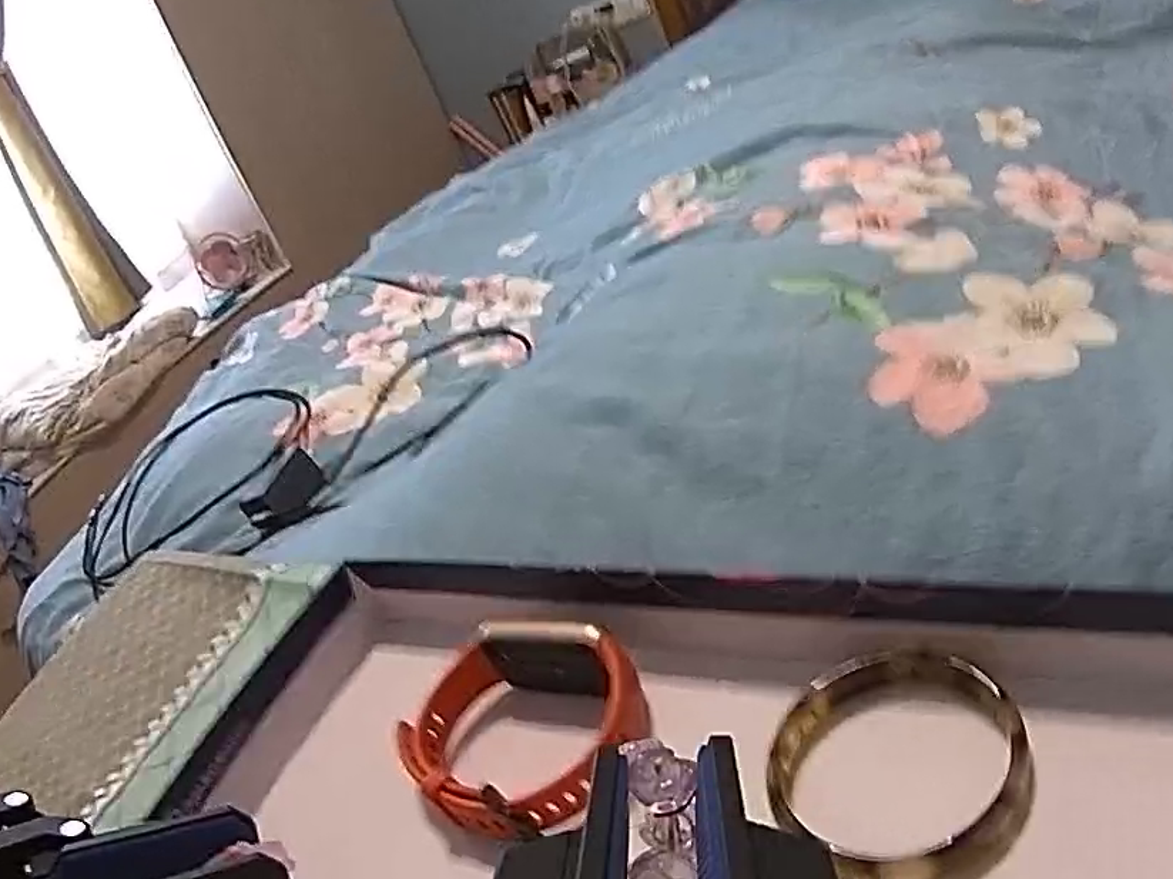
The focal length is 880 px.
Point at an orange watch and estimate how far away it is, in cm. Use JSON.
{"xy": [566, 661], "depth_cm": 24.0}
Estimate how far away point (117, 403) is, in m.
1.842
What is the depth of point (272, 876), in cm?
18.1
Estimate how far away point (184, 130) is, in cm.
200.2
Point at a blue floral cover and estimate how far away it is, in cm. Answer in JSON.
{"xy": [1120, 242], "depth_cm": 48.0}
